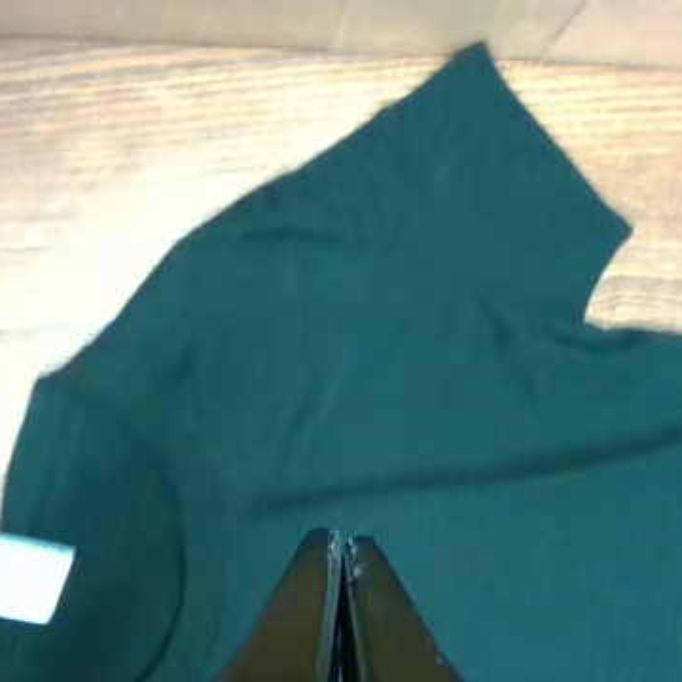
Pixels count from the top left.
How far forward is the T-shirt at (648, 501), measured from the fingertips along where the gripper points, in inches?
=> 8.4 inches
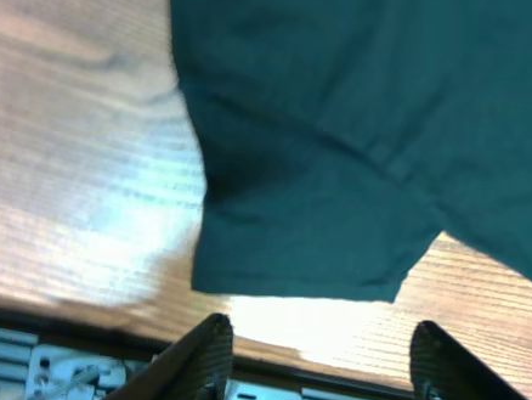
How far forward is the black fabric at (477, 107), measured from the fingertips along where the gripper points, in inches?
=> 7.0 inches
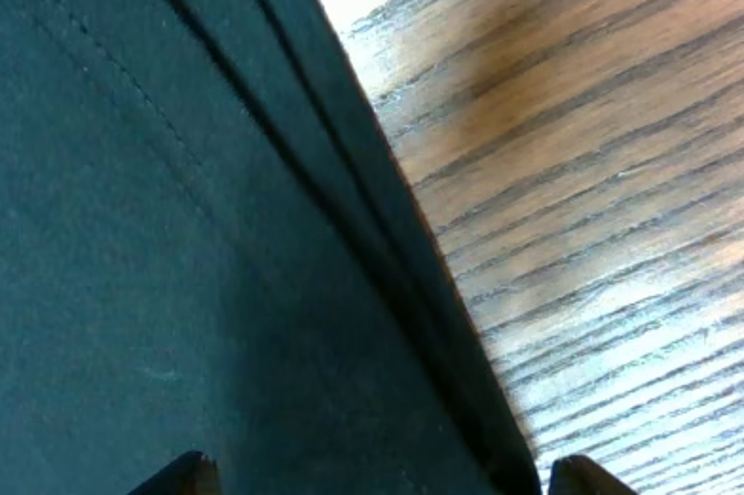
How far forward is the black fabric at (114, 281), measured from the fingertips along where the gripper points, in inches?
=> 1.5 inches
